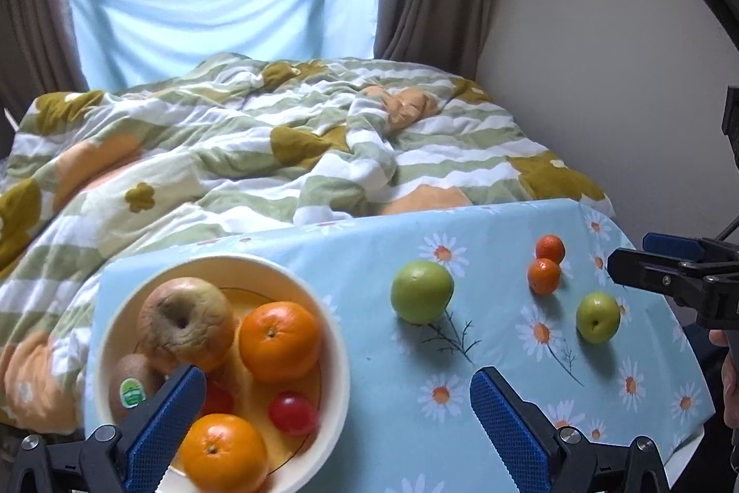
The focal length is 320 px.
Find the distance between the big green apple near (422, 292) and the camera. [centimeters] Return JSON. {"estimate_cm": 23.0}
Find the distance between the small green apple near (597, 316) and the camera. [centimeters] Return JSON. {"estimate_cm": 23.0}
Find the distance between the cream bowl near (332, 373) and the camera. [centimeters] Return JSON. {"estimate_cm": 21.2}
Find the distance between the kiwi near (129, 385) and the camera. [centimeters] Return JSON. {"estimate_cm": 17.6}
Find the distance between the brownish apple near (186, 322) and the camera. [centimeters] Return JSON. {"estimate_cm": 18.9}
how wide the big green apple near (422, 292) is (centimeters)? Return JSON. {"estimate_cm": 4.8}
